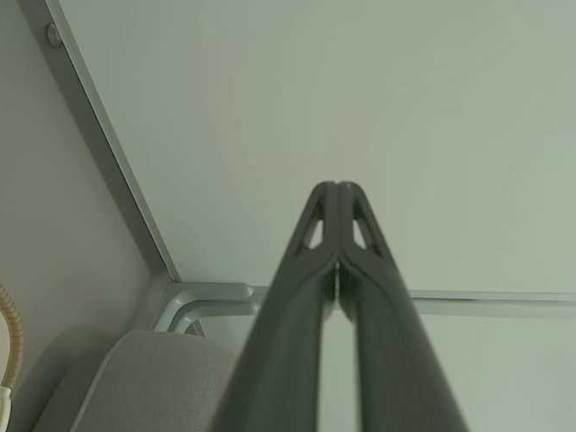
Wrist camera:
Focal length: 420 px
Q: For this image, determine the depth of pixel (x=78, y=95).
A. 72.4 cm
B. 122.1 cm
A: A
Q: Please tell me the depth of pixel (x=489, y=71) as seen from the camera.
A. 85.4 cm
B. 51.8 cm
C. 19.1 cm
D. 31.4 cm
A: B
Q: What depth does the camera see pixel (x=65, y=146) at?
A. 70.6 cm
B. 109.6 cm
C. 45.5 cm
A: A
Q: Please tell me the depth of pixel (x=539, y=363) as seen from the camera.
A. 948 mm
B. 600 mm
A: A
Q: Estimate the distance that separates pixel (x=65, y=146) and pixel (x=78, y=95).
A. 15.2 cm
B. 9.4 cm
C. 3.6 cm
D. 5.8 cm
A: B
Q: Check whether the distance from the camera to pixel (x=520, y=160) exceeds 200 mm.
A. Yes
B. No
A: A
